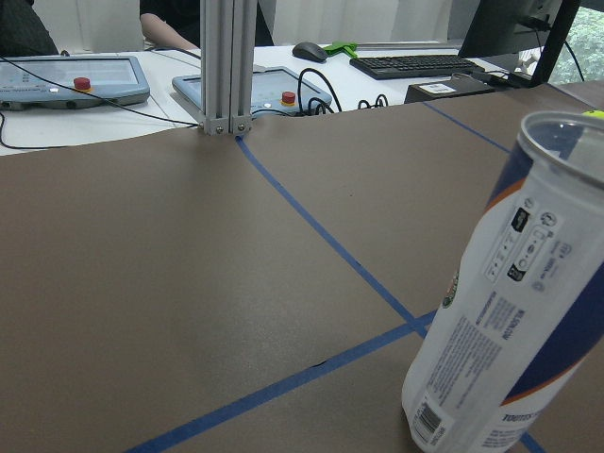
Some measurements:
how far behind the point at (x=330, y=232), depth-wise, is the point at (x=160, y=73)?
=> 58.1 cm
how far behind the point at (x=138, y=375), depth-wise, is the point at (x=382, y=248)?
=> 14.8 cm
how far behind the point at (x=560, y=416), depth-wise, is the point at (x=274, y=125)?
=> 33.0 cm
Need depth of the point at (x=141, y=410) from the camera.
=> 28.4 cm
